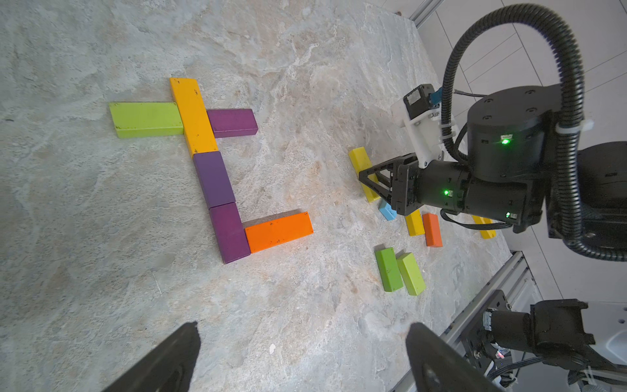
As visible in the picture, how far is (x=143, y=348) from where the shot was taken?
19.0cm

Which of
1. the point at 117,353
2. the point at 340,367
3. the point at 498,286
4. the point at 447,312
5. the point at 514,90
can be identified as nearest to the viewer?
the point at 117,353

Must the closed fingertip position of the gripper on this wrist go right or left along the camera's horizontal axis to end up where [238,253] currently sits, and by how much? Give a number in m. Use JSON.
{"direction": "left", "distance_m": 0.071}

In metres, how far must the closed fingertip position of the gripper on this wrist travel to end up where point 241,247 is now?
0.160

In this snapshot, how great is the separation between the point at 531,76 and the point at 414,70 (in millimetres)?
270

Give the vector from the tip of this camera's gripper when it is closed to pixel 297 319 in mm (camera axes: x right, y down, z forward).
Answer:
(-9, 76, 166)

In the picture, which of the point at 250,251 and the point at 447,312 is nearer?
the point at 250,251

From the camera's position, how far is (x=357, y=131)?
402 millimetres

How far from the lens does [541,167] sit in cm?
20.1

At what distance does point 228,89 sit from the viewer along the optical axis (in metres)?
0.296

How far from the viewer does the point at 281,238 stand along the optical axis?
26.3cm

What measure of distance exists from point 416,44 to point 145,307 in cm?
82.5

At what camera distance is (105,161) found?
211 mm

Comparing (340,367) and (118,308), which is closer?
(118,308)

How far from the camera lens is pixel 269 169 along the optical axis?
0.295m

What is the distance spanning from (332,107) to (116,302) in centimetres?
37.7

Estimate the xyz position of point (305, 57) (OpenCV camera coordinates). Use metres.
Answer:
(0.001, -0.245, 0.386)

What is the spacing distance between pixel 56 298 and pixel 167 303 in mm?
78

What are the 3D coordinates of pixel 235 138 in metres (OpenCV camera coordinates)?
(-0.090, -0.082, 0.283)

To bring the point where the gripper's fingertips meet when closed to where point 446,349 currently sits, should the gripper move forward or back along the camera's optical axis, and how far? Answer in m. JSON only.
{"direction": "back", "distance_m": 0.021}

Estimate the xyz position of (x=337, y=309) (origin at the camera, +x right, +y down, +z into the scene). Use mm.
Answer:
(44, 129, 291)

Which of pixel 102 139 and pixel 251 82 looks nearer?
pixel 102 139

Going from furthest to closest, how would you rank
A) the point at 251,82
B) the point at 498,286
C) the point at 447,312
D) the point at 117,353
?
the point at 498,286, the point at 447,312, the point at 251,82, the point at 117,353

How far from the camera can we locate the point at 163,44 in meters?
0.268

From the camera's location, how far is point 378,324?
1.040 ft

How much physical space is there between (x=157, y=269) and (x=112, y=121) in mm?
149

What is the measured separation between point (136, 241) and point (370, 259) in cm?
29.7
